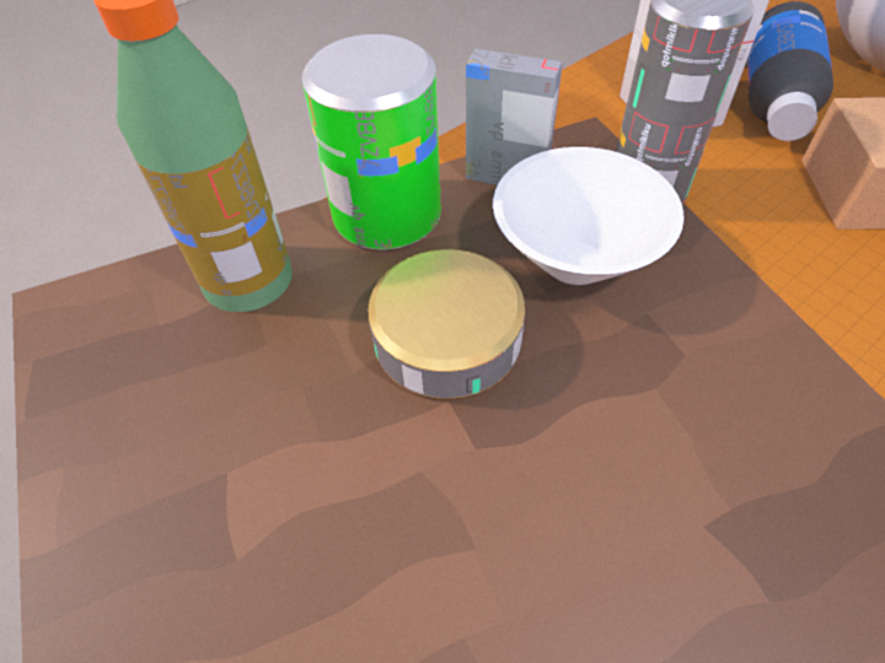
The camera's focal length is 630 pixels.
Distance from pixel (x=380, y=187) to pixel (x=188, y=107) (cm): 11.5 centimeters
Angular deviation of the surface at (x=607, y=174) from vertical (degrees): 35 deg
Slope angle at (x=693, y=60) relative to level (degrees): 90 deg
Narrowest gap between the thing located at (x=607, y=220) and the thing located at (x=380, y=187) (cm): 4.0 centimeters
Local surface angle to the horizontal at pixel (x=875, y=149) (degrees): 1 deg
